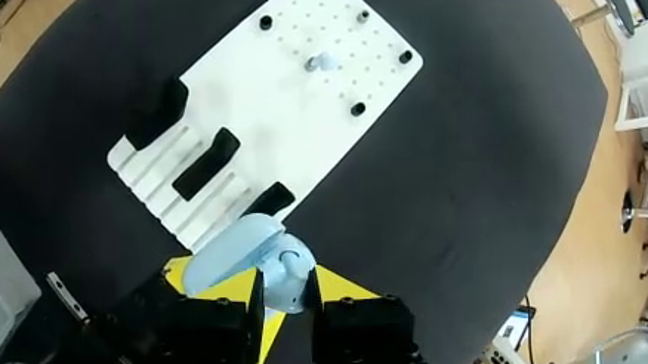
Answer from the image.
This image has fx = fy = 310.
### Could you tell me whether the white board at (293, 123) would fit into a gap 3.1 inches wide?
Nope.

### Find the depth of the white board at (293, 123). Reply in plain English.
The depth of the white board at (293, 123) is 11.1 inches.

